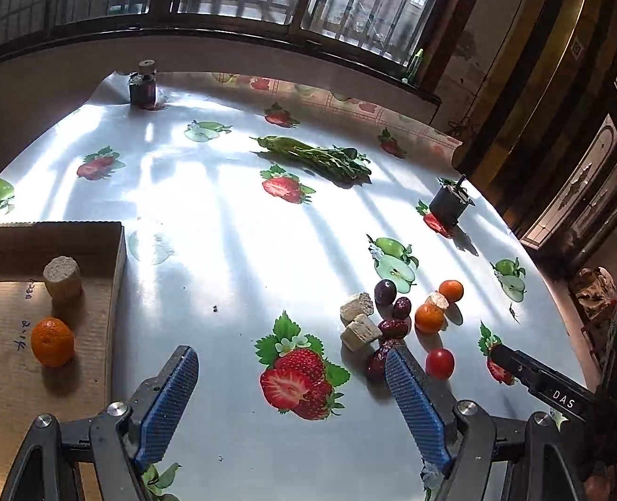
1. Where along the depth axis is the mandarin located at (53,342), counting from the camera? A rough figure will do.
130 mm.
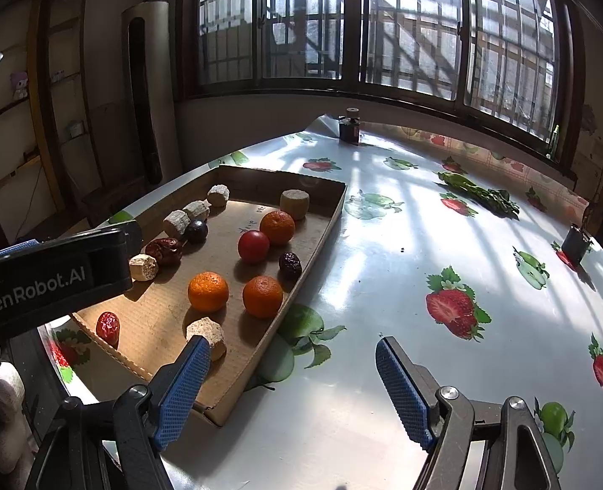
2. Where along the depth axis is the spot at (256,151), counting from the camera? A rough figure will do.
505 mm.
